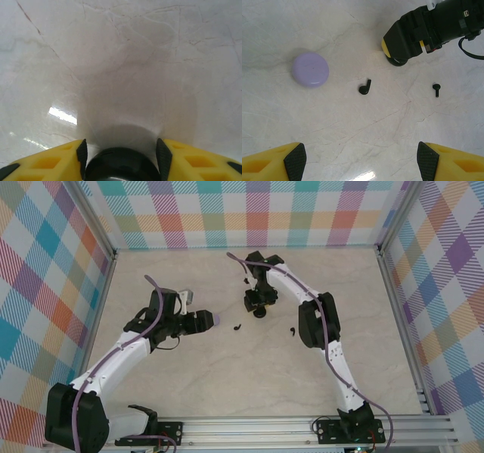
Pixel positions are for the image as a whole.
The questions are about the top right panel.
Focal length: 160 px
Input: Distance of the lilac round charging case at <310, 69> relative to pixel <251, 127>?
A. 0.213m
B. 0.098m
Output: B
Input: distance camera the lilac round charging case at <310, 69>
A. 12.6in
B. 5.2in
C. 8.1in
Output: C
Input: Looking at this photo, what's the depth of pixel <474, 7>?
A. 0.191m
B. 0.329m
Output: A
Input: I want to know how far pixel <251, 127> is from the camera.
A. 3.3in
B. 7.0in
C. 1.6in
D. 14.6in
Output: B
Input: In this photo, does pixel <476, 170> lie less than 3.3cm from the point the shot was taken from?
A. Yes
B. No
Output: B
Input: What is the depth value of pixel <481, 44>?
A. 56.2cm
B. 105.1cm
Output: A
